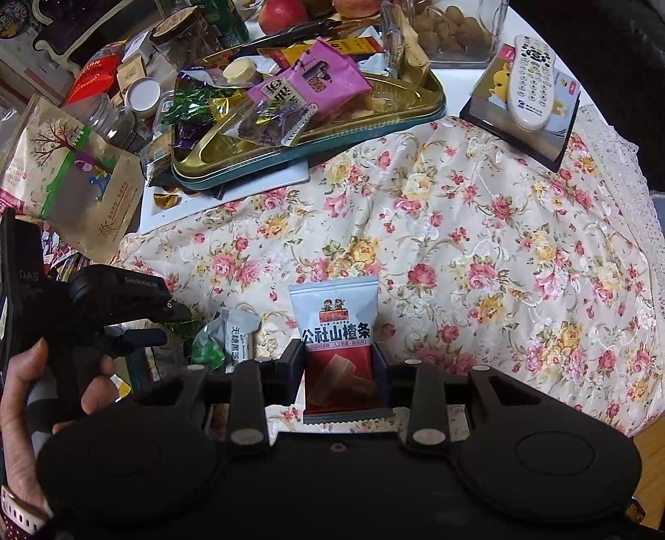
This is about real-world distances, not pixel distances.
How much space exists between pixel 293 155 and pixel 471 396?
26.0 cm

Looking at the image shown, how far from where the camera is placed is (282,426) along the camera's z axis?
0.828 ft

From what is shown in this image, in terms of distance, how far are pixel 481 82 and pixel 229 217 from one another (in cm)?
30.4

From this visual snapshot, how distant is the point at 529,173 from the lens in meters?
0.257

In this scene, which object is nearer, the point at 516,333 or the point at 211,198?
the point at 516,333

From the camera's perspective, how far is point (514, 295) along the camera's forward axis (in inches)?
9.45

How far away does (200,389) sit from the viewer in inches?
2.95

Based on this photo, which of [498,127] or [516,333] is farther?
[498,127]

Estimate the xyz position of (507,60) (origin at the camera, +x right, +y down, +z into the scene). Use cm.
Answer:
(19.5, -24.8, 25.9)

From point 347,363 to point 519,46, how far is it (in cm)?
37.4

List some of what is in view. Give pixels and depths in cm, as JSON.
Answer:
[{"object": "teal-and-gold tin tray", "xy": [316, 141], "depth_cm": 26.8}, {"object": "white-and-red hawthorn snack packet", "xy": [338, 332], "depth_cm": 13.1}, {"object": "white remote", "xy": [532, 79], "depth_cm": 22.0}, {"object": "pale green-and-white wrapper", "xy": [227, 337], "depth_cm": 26.2}, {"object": "floral tablecloth", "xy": [478, 249], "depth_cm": 25.9}, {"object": "pink packet", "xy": [316, 83], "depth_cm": 25.3}]

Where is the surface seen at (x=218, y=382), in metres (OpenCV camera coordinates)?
(-0.036, 0.033, 0.083)

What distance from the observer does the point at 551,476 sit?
0.038 metres

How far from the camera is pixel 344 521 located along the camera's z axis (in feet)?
0.120

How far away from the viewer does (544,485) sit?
0.118 feet

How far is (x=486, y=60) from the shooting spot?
290mm

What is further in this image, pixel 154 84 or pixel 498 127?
pixel 154 84
